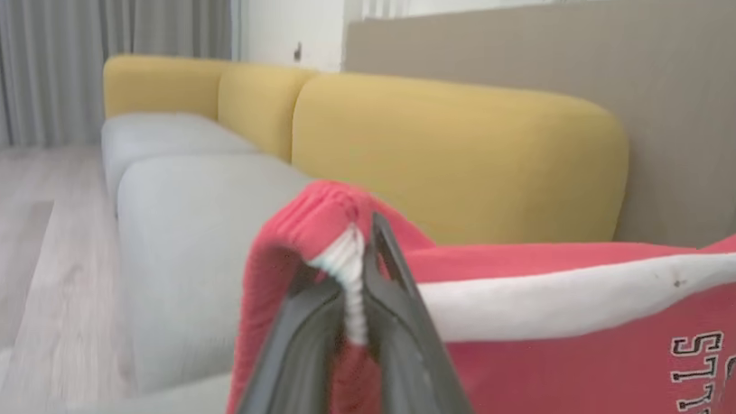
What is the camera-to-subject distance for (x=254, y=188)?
116.9cm

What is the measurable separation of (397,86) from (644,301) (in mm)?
1099

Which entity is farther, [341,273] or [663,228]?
[663,228]

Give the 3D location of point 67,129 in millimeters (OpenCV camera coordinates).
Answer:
(-2176, -561, 3056)

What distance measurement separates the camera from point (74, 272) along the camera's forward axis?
1371 mm

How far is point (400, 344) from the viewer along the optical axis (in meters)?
0.070

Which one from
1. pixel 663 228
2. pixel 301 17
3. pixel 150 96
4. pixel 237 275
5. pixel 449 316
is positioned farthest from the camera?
pixel 150 96

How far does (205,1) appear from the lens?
10.775ft

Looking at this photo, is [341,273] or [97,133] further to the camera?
[97,133]

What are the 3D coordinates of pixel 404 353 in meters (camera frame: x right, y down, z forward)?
(0.006, 0.022, 0.069)

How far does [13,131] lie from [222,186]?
107.36 inches

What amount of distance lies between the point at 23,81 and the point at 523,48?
326.6 cm

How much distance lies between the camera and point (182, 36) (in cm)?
327.7

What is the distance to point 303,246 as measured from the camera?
86mm

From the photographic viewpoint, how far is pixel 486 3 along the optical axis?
1537 millimetres

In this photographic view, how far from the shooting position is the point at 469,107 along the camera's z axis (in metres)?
0.928

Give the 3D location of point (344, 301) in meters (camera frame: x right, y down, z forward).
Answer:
(-0.004, 0.017, 0.082)

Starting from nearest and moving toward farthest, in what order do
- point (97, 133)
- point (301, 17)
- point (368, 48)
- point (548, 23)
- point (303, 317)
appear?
point (303, 317) → point (548, 23) → point (368, 48) → point (301, 17) → point (97, 133)

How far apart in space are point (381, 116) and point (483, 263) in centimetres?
106.0

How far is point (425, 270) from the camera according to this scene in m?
0.123

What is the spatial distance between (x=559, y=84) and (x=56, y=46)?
3.287m

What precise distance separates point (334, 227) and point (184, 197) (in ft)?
3.517

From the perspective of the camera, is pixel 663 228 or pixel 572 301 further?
pixel 663 228
